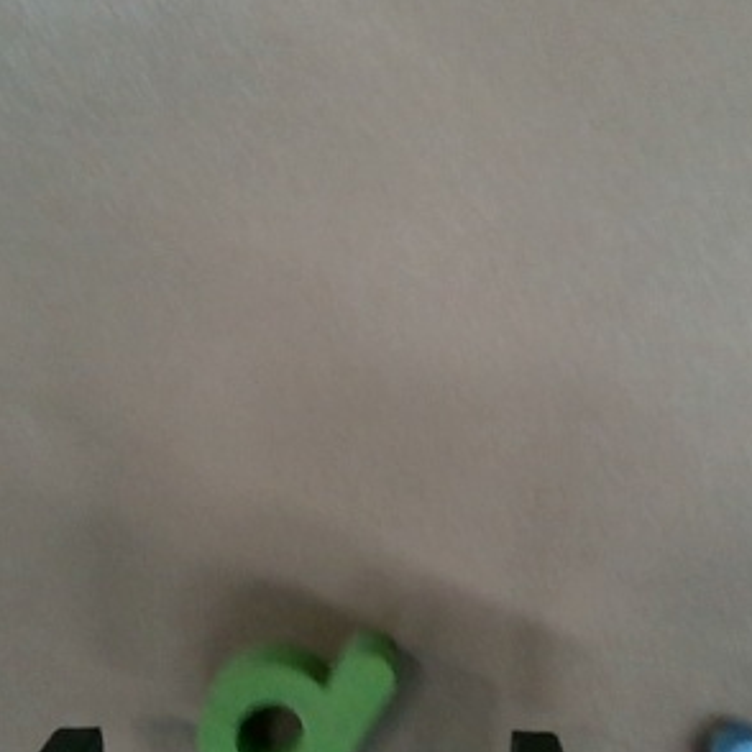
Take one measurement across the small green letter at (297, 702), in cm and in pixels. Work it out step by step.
Actual size ≈ 2.4 cm
Opposite edges: (230, 660), (361, 743)
Size in pixels = √((361 − 230)² + (743 − 660)²) = 155 px
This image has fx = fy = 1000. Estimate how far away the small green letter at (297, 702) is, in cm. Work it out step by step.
Depth = focal length × actual size ÷ size in pixels = 1000 × 2.4 ÷ 155 = 15.5 cm
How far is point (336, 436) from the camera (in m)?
0.151
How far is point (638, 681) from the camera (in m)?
0.157
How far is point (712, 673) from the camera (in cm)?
15.6
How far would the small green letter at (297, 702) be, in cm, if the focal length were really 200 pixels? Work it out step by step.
Depth = focal length × actual size ÷ size in pixels = 200 × 2.4 ÷ 155 = 3.1 cm
